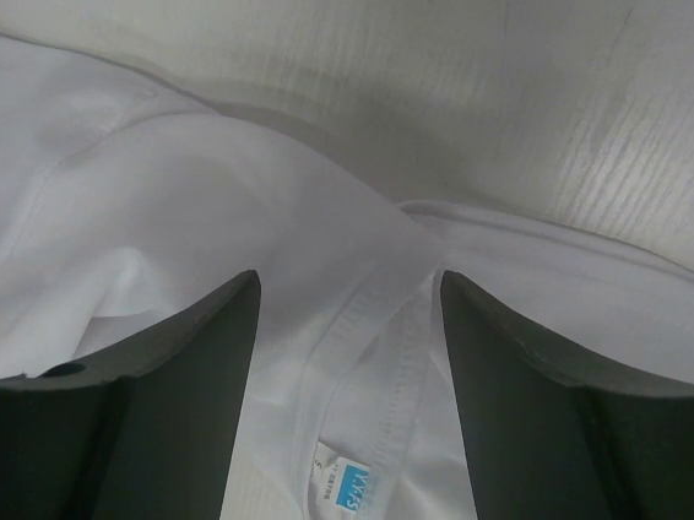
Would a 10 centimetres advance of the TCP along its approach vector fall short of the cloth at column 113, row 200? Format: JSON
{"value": false}
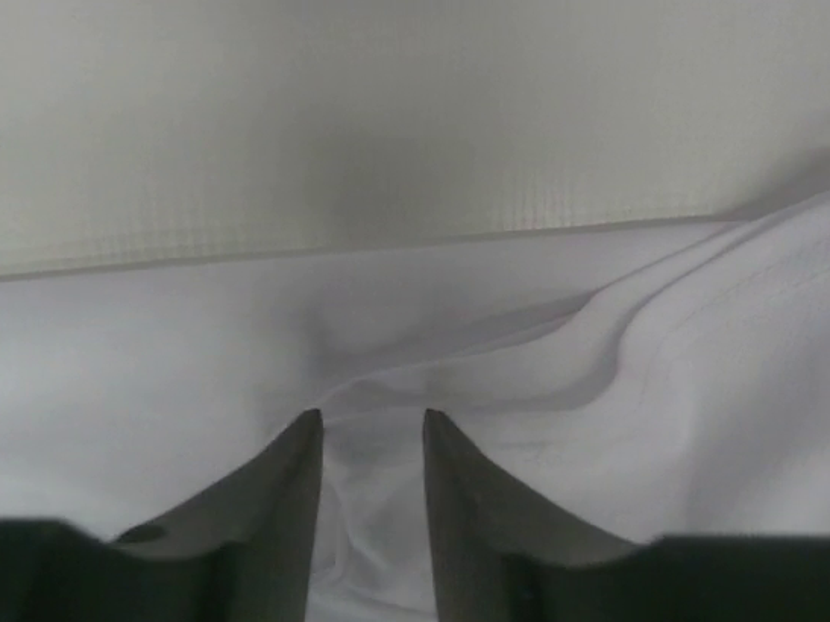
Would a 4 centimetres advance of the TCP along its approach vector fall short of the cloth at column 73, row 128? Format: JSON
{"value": true}
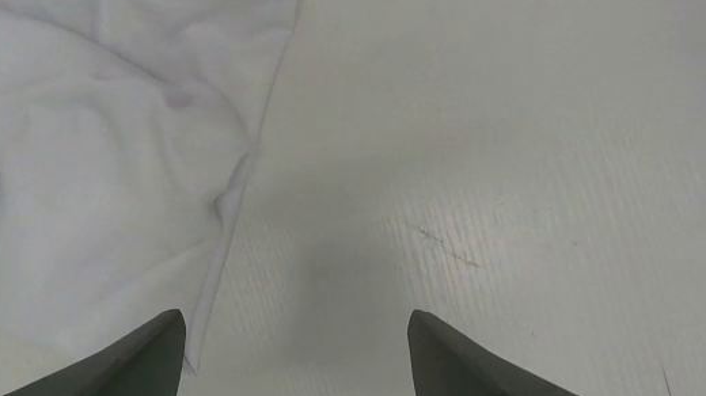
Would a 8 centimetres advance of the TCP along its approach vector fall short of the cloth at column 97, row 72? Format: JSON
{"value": true}
